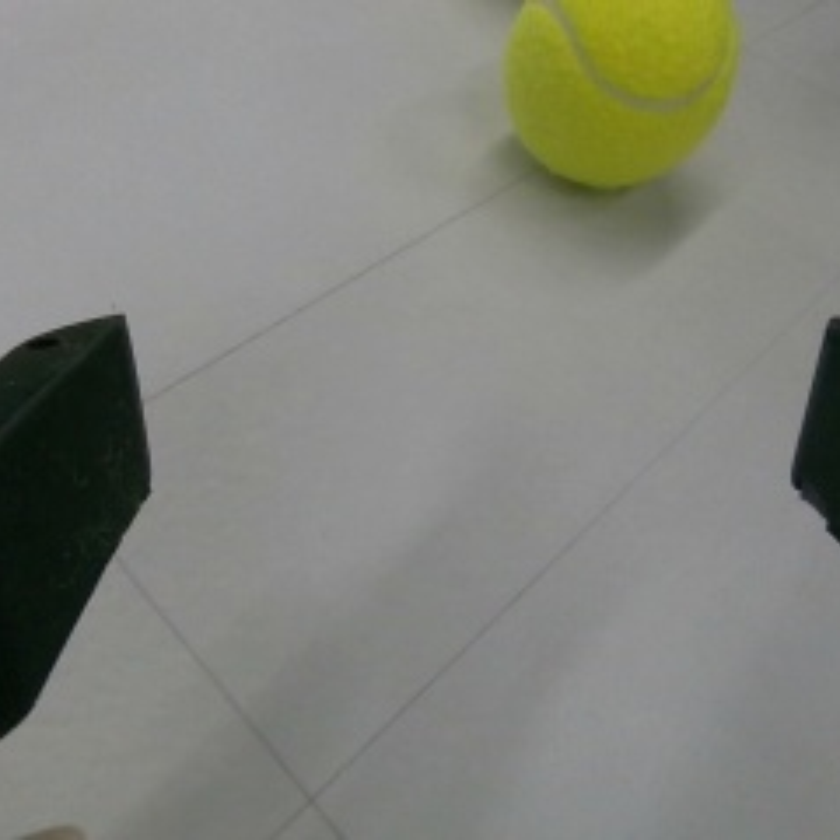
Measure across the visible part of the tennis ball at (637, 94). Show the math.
True size ≈ 6.1 cm
Opposite edges: (509, 94), (729, 94)
Size in the image = 729 - 509 = 220 px
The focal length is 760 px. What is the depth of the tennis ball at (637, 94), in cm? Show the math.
Distance from the camera = focal length · true size / size in the image = 760 · 6.1 / 220 = 21.1 cm
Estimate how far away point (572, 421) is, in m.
0.189
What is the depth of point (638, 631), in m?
0.160
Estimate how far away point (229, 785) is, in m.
0.136
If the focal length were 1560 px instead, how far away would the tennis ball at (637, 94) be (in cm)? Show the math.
Distance from the camera = focal length · true size / size in the image = 1560 · 6.1 / 220 = 43.3 cm
